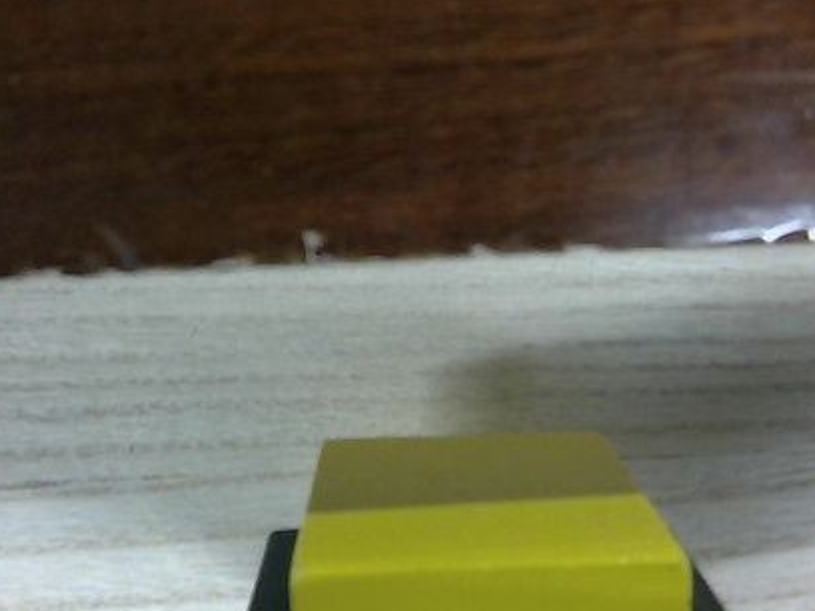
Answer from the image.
**In a straight line, how far is the yellow block from the fingertips, in cm?**
Close to 5.2 centimeters.

